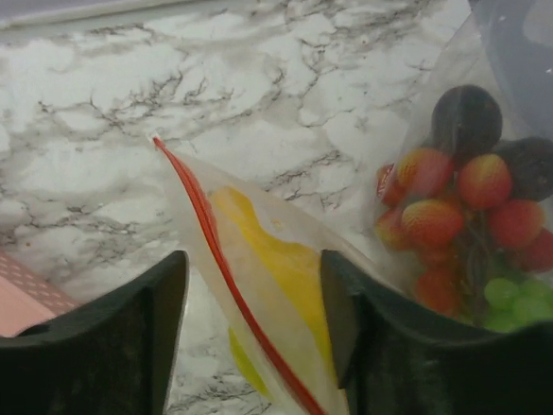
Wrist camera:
| point (160, 134) range from camera | 364 mm |
| point (234, 406) → point (57, 166) length | 276 mm |
| measured depth of point (136, 69) | 383 mm |
| point (520, 302) depth from viewpoint | 225 mm |
| range to point (234, 406) | 304 mm |
| depth to point (282, 133) | 363 mm |
